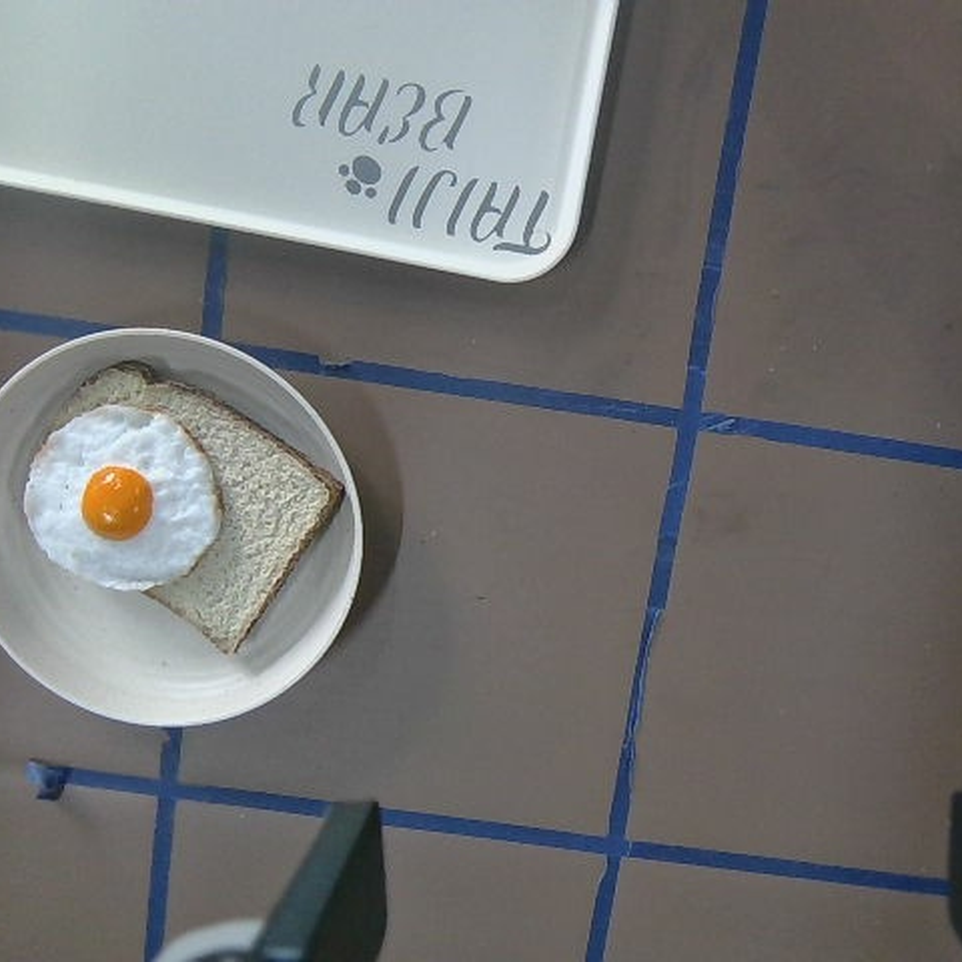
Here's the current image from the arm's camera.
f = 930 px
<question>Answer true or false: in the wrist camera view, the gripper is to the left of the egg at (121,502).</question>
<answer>false</answer>
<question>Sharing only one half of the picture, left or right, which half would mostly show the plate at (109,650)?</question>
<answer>left</answer>
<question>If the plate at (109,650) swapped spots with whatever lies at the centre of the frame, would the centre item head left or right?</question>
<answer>left</answer>
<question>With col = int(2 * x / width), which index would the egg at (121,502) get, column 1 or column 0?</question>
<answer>column 0</answer>
